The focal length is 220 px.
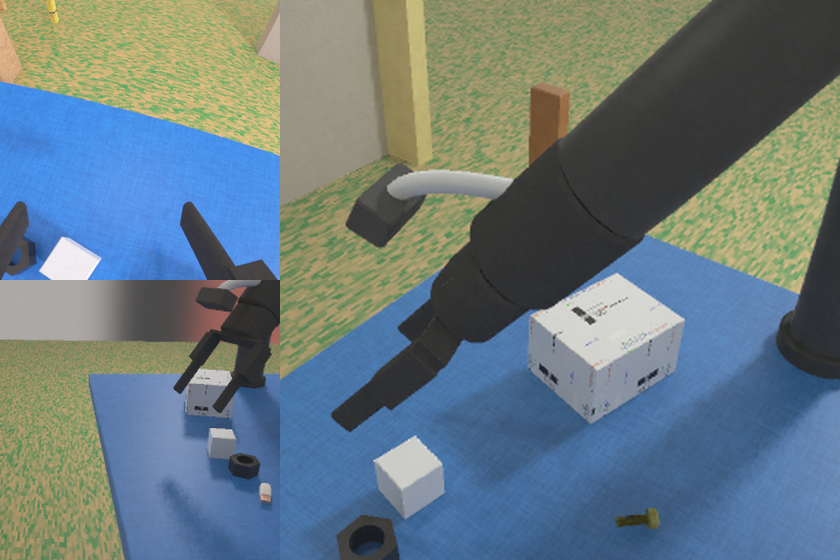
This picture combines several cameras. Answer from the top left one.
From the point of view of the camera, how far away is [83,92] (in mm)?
1247

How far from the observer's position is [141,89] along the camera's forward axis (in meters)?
1.291

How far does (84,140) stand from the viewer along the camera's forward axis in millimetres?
243

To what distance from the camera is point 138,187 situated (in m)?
0.225

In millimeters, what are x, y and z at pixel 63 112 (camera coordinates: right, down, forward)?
(-92, -34, 257)

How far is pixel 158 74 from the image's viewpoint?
4.455 ft

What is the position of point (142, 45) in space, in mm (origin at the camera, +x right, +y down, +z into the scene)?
(34, -659, 1476)

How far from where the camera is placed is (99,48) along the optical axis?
1.429 meters

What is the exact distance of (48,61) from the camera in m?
1.346

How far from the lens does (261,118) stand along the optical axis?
1292 millimetres

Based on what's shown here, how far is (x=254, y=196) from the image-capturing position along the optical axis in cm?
23.2

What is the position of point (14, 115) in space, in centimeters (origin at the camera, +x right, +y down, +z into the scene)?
(-15.8, -3.1, 24.9)

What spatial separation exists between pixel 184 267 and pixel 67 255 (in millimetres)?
113
